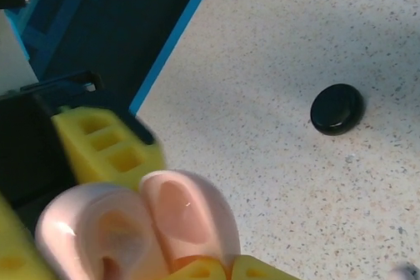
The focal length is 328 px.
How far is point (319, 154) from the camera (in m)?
0.306
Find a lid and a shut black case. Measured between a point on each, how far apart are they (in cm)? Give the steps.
Lid: at (187, 216), depth ≈ 8.6 cm
Shut black case: at (338, 108), depth ≈ 28.6 cm
Gap across the image ≈ 12.3 cm
Depth gap = 28.6 − 8.6 = 20.0 cm
Distance = √(gap across the image² + depth gap²) = √(12.3² + 20.0²) = 23.5 cm
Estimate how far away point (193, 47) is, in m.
0.576
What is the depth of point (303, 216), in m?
0.295
